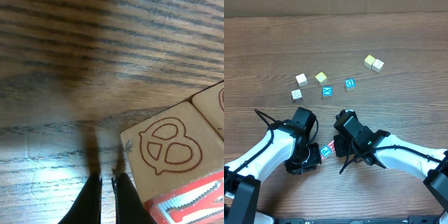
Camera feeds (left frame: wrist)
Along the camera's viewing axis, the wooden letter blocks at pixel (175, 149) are 69 millimetres out.
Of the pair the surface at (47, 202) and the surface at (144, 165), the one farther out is the surface at (47, 202).
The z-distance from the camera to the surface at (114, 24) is 56 millimetres.
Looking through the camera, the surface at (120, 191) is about 75 millimetres away.
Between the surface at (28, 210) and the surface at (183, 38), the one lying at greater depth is the surface at (28, 210).
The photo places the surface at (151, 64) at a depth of 66 millimetres.
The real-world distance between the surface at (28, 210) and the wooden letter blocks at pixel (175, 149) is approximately 82 millimetres.
